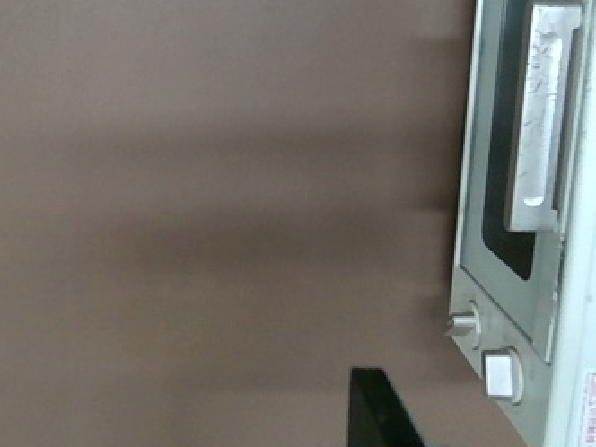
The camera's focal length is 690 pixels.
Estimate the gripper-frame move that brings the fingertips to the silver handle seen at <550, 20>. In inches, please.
Move 7.9 in right, 3.3 in up and 9.4 in forward.

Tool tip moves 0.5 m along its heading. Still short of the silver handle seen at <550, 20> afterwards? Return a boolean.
false

